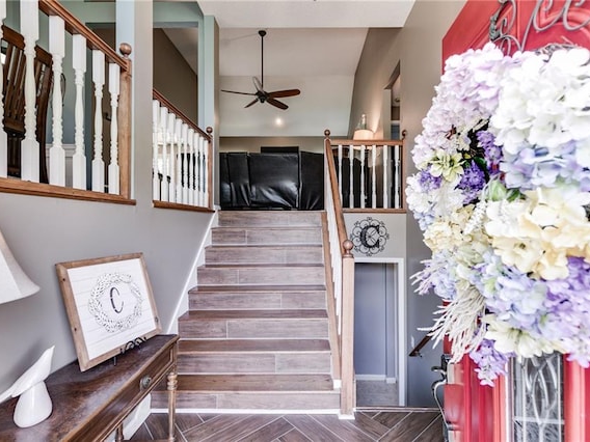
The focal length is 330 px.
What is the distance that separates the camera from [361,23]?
13.2 feet

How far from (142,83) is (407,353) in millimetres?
3748

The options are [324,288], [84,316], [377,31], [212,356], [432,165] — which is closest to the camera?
[432,165]

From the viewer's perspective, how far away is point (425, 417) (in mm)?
2135

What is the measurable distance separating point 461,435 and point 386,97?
515cm

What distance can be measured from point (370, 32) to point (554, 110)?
619cm

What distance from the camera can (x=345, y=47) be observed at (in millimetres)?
6491

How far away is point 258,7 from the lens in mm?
3752

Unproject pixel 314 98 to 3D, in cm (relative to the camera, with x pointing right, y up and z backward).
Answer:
(52, 328, -882)

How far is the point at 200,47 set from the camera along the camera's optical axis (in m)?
4.05

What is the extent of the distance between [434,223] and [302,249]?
246 centimetres

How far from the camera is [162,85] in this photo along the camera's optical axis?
586 cm

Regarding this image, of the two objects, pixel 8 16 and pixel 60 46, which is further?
pixel 8 16

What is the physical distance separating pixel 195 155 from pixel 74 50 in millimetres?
1644

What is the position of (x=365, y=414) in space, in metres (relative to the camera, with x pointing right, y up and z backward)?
(0.47, -1.28, -2.17)

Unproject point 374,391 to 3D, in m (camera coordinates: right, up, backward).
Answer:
(1.18, -2.53, -4.86)

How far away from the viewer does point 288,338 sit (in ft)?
8.62

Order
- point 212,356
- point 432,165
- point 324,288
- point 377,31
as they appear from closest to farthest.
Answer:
point 432,165
point 212,356
point 324,288
point 377,31

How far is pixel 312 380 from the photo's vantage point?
2.32 metres

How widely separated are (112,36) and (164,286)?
4.67 m

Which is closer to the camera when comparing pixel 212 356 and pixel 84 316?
pixel 84 316

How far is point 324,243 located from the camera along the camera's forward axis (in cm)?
318

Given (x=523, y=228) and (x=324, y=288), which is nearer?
(x=523, y=228)
